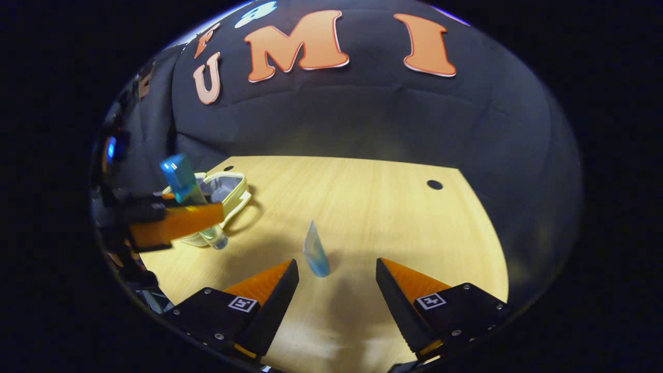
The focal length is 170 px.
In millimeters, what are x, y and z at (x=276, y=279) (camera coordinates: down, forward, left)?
(80, 112, 45)

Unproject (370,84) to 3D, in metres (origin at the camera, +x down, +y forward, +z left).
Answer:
(-0.369, 0.400, -0.116)

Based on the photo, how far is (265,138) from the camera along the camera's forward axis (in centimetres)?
65.3

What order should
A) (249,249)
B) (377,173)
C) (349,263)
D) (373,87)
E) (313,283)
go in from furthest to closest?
(377,173) > (373,87) > (249,249) > (349,263) > (313,283)

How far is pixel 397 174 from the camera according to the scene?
0.528m

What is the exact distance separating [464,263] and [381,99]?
0.550 meters

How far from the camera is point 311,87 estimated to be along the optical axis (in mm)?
446

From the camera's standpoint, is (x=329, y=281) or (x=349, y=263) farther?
(x=349, y=263)

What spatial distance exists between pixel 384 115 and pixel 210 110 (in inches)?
30.85

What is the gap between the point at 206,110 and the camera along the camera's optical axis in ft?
1.833

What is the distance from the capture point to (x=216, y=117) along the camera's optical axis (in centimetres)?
59.1

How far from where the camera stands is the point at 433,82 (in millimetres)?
331

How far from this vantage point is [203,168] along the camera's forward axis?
814 mm

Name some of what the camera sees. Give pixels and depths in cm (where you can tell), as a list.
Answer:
- table (362, 207): 41.9 cm
- upright tube (314, 254)

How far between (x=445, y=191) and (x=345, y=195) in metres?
0.316

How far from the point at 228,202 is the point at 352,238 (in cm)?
33.4

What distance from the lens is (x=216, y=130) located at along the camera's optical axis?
25.82 inches

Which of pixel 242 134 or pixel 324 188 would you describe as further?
pixel 242 134
